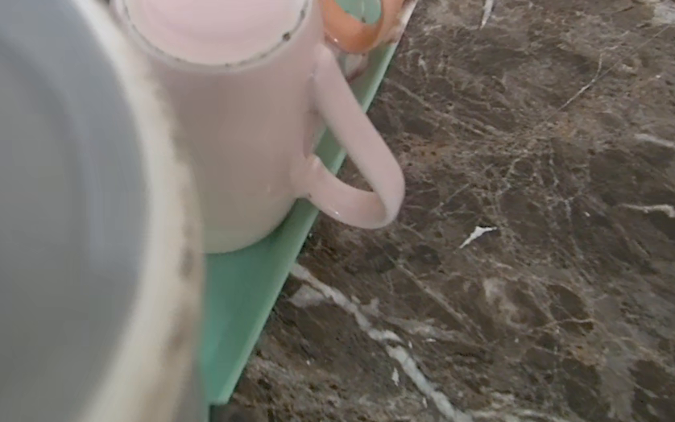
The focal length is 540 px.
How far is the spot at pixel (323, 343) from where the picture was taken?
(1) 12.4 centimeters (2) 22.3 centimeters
2

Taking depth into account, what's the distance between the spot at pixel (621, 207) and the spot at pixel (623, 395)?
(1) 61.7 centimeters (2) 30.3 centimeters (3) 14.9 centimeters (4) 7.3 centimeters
4

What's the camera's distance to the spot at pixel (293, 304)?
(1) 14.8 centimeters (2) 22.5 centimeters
2

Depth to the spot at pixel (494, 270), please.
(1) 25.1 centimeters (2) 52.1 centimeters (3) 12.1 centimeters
1

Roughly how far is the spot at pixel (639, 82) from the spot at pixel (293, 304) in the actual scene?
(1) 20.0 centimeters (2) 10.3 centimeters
1

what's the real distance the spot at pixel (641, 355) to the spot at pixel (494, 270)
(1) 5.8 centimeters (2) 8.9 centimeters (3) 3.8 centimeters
1

